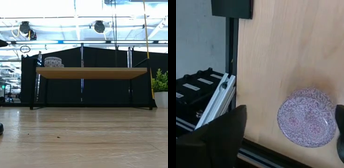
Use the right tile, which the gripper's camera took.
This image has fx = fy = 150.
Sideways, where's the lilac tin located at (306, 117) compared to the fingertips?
2.0 centimetres to the right

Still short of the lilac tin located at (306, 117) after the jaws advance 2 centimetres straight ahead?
yes

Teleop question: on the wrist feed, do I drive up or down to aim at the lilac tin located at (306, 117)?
down

